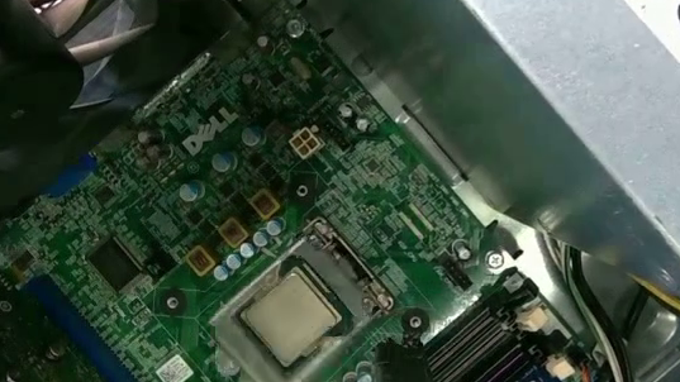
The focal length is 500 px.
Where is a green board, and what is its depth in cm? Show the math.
Pixel: (369, 181)
Edge pixels: (120, 359), (399, 127)
Size in the image = √((399 − 120)² + (359 − 127)²) = 363 px
True size ≈ 15.9 cm
Depth = focal length × true size ÷ size in the image = 500 × 15.9 ÷ 363 = 21.9 cm
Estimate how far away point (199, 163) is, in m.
0.219
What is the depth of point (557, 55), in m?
0.077
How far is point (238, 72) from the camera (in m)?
0.219
